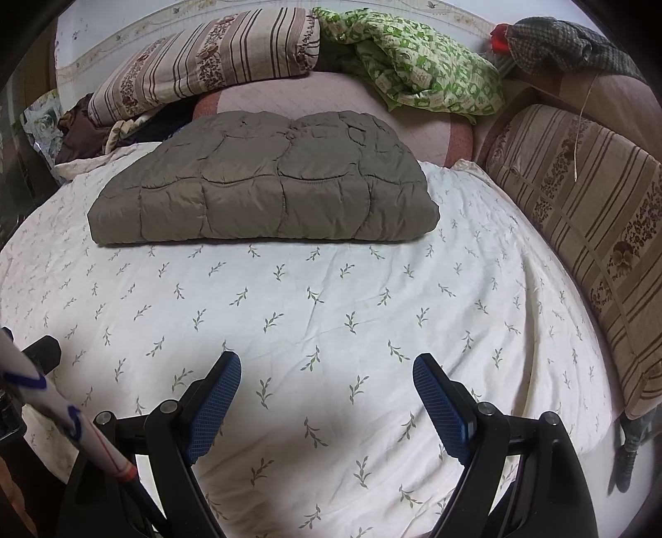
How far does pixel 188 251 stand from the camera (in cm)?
30.9

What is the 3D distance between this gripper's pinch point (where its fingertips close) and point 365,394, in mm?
99

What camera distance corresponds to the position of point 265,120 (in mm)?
391

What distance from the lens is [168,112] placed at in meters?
0.544

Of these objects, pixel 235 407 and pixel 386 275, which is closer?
pixel 235 407

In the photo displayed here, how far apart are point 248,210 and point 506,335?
33.3cm

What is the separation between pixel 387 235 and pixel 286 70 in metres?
0.553

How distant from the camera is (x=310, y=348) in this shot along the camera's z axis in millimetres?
233

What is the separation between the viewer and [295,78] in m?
0.509

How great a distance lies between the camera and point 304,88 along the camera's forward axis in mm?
511

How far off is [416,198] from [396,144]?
0.153 m

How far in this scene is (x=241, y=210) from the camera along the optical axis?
0.275 meters

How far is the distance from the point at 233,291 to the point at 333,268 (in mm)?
121

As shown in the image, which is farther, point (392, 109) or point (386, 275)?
point (392, 109)

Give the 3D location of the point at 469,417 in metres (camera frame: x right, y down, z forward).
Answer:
(0.046, 0.043, 0.065)

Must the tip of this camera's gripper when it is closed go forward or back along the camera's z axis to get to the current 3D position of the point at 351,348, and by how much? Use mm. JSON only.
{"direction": "forward", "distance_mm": 107}

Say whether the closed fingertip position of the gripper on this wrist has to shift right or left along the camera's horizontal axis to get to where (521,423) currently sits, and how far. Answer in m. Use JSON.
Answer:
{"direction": "right", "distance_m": 0.067}

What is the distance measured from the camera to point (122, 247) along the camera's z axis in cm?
30.7

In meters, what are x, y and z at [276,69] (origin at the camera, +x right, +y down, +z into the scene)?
(-0.132, -0.560, 0.471)

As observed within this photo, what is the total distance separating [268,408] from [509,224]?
0.530 m

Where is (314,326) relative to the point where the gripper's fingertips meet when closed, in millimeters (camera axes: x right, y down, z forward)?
(-14, 4, 121)

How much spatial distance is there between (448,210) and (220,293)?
1.316 ft

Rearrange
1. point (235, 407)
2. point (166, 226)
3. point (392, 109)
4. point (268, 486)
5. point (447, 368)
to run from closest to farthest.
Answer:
point (268, 486), point (235, 407), point (447, 368), point (166, 226), point (392, 109)

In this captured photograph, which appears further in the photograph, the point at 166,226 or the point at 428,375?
the point at 166,226

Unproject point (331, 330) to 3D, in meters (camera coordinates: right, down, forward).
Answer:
(0.003, 0.044, 0.249)

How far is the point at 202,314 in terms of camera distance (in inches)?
9.70

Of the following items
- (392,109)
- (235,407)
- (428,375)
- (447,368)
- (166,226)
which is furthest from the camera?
(392,109)
